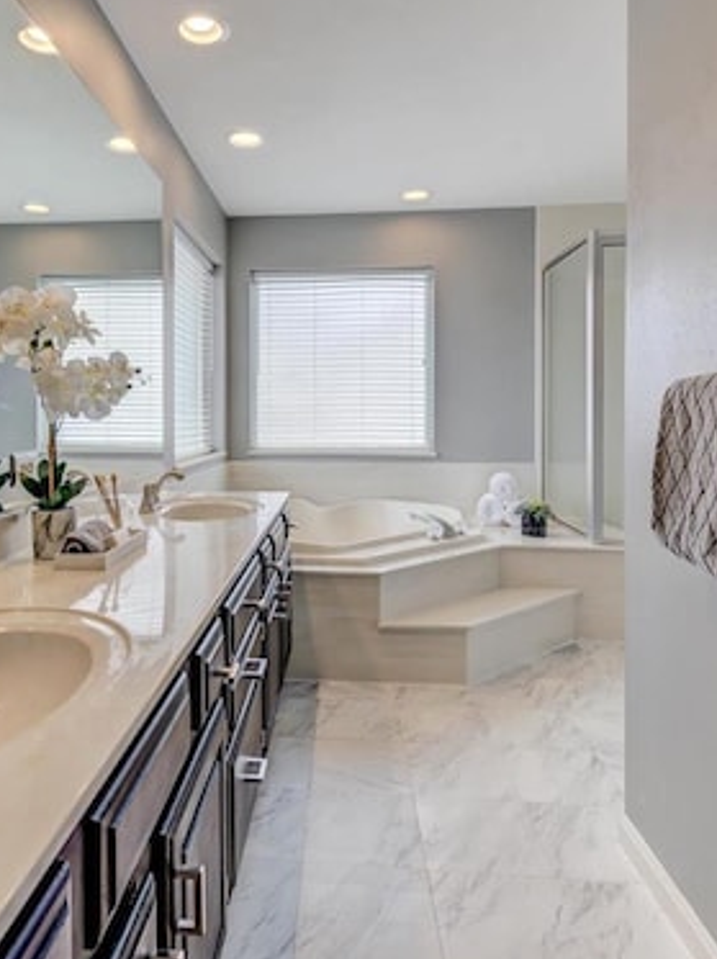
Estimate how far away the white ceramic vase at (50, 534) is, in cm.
156.9
